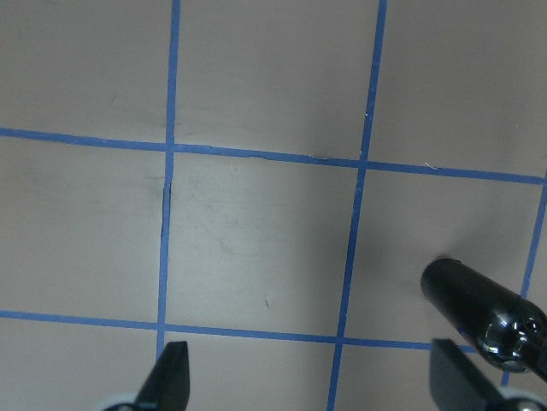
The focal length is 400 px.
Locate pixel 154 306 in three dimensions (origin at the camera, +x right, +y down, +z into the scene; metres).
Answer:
(-0.163, 0.135, 0.523)

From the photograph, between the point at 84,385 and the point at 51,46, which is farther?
the point at 84,385

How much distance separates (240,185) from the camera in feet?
1.64

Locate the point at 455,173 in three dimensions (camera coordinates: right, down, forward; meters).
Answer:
(0.227, -0.040, 0.502)

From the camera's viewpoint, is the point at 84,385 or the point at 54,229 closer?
the point at 54,229

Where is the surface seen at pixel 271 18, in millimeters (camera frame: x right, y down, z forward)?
(-7, -219, 465)

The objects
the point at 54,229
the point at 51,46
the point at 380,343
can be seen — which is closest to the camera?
the point at 51,46

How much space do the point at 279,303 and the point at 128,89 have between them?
1.080ft

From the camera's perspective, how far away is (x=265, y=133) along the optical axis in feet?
1.60

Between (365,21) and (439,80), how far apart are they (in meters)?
0.12

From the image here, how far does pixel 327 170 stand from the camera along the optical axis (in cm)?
49.8

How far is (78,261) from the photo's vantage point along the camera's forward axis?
51.0 centimetres

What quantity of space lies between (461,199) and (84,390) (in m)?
0.57

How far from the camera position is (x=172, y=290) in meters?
0.52

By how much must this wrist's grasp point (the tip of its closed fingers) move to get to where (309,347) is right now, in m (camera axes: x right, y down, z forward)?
(0.032, 0.135, 0.378)

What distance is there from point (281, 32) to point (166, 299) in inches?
14.38

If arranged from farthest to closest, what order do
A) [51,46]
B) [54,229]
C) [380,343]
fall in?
[380,343], [54,229], [51,46]

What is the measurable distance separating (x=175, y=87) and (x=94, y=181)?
0.509 ft

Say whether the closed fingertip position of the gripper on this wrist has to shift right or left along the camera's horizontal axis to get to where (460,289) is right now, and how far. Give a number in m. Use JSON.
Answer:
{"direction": "right", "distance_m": 0.190}

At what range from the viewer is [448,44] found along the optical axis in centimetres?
47.5

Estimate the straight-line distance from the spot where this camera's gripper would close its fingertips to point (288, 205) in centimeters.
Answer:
34.9

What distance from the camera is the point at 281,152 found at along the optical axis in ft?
1.62

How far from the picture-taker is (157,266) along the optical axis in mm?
514

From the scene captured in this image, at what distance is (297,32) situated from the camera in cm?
46.9

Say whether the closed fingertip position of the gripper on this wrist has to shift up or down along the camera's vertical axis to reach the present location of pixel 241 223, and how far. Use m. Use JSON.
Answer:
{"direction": "up", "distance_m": 0.035}

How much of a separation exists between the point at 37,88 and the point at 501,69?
22.14 inches

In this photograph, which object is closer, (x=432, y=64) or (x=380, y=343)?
(x=432, y=64)
